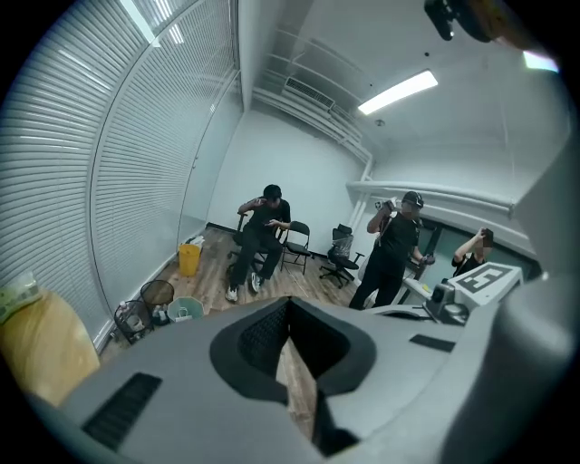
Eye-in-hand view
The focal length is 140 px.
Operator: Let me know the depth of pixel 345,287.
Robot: 240.5 cm
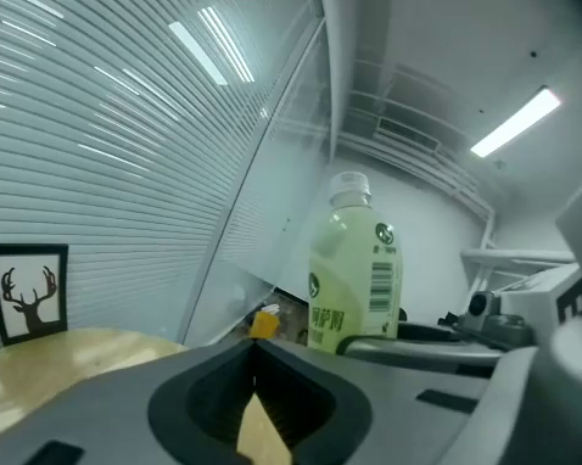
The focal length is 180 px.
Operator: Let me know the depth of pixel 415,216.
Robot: 284.8 cm
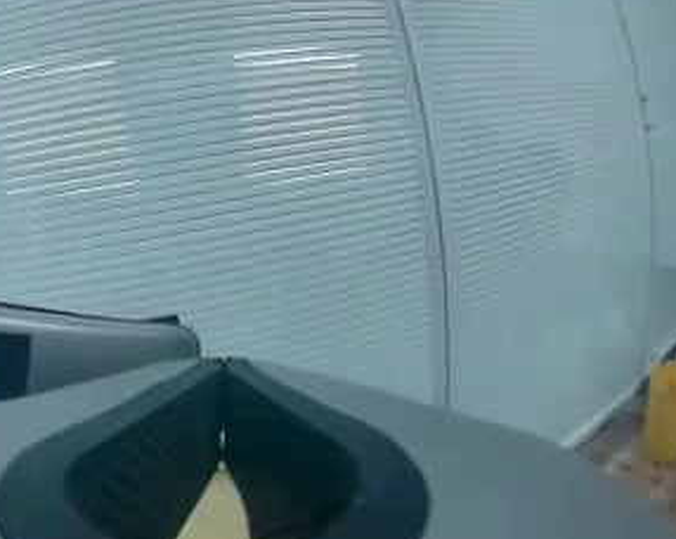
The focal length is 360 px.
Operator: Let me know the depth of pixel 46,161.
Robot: 48.6 cm
